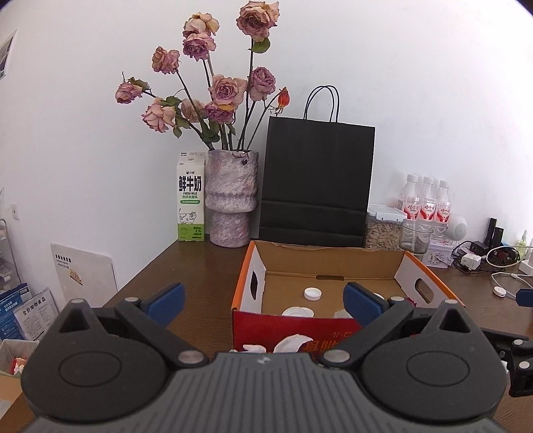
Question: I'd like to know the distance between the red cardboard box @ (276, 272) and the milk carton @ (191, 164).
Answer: about 337 millimetres

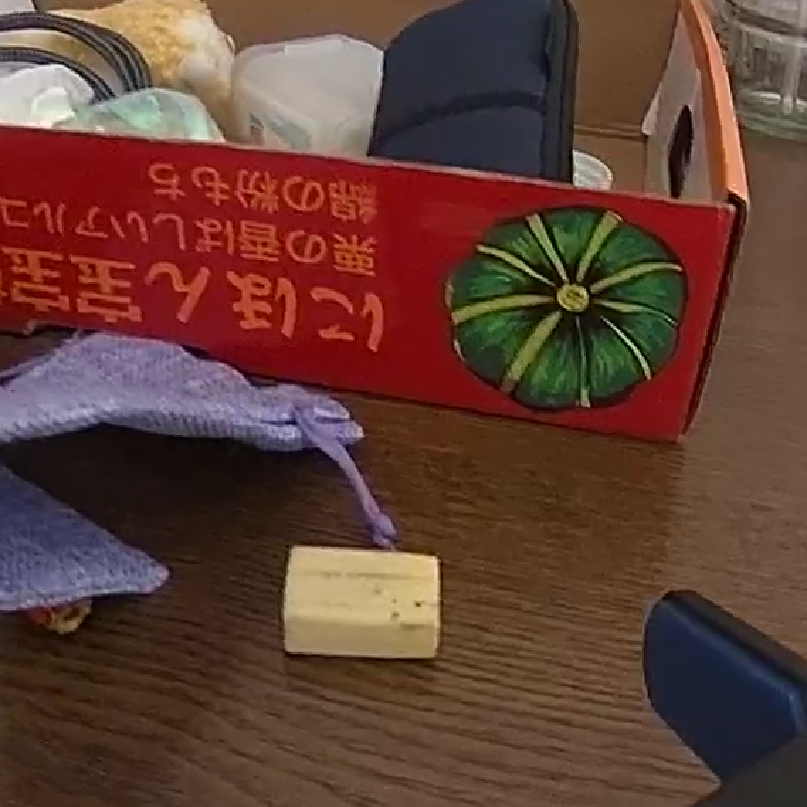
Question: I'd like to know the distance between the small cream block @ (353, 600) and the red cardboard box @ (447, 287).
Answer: about 88 millimetres

